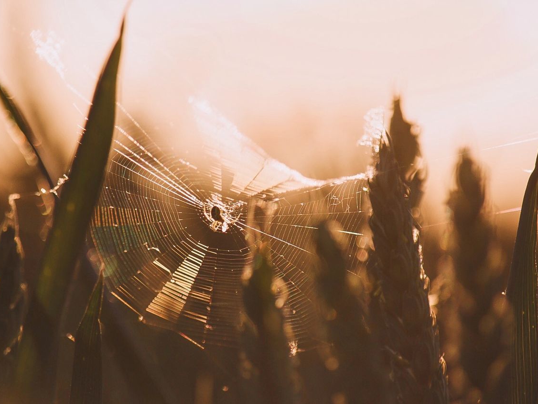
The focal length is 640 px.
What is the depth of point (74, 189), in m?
0.17
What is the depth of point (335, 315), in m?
0.23
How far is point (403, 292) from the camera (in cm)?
19.5
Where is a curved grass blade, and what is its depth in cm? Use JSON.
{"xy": [80, 190], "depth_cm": 16.9}
